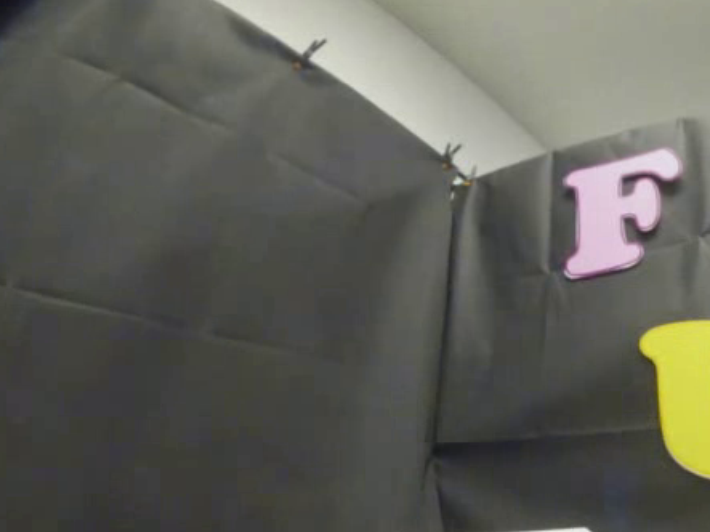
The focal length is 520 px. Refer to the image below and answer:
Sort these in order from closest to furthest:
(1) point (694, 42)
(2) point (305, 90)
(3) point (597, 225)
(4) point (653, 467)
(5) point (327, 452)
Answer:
(4) point (653, 467) → (5) point (327, 452) → (3) point (597, 225) → (2) point (305, 90) → (1) point (694, 42)

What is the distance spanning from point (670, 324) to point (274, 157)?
3.003ft

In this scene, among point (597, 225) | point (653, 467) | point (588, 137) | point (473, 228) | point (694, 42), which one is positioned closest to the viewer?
point (653, 467)

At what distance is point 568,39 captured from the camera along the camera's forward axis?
94.75 inches

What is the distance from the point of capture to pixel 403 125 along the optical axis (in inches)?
58.47

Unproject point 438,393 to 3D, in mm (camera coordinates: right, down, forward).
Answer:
(203, 359, 1237)

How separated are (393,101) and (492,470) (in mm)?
2002

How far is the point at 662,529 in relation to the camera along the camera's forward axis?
65.6 cm

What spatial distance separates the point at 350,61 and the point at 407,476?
6.621ft

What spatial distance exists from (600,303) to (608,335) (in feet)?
0.291

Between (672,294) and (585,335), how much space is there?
21.0cm

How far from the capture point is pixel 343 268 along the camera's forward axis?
117.4 cm

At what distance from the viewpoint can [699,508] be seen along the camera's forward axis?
62.0cm

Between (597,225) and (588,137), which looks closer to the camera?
(597,225)

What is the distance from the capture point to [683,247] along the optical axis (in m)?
0.887

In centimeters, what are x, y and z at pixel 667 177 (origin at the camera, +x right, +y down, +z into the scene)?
(67.0, -26.2, 99.8)

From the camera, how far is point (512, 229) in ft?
4.307

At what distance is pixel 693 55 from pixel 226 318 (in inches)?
100.59

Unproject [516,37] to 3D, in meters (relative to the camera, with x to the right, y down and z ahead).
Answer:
(0.686, -1.460, 2.532)

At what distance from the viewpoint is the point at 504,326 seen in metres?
1.162

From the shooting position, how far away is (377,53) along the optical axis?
243.0 centimetres

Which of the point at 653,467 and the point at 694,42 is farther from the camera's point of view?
the point at 694,42

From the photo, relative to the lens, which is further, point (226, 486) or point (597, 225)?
point (597, 225)
